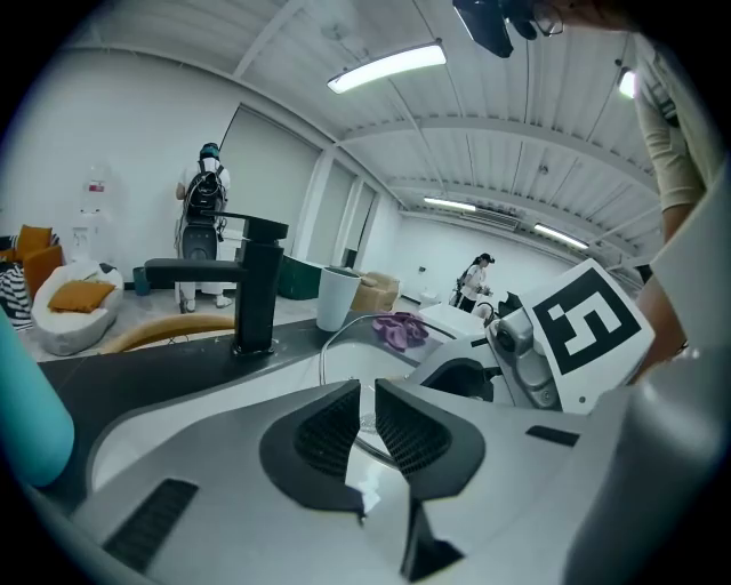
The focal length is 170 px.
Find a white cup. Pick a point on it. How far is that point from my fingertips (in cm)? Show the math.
Where the fingertips would meet: at (377, 372), depth ~ 11.0 cm
White cup: at (337, 298), depth ~ 31.6 cm
Ahead = object depth - fingertip depth = 31.6 - 11.0 = 20.6 cm
Right of the fingertips ~ -6.1 cm
Down from the fingertips ~ -4.4 cm
Straight-line distance = sqrt(ahead**2 + right**2 + down**2) = sqrt(20.6**2 + (-6.1)**2 + (-4.4)**2) = 21.9 cm
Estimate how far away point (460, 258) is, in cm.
431.8
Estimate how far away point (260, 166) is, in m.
1.986
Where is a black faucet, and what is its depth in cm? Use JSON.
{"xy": [257, 290], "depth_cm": 18.6}
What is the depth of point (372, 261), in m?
4.843
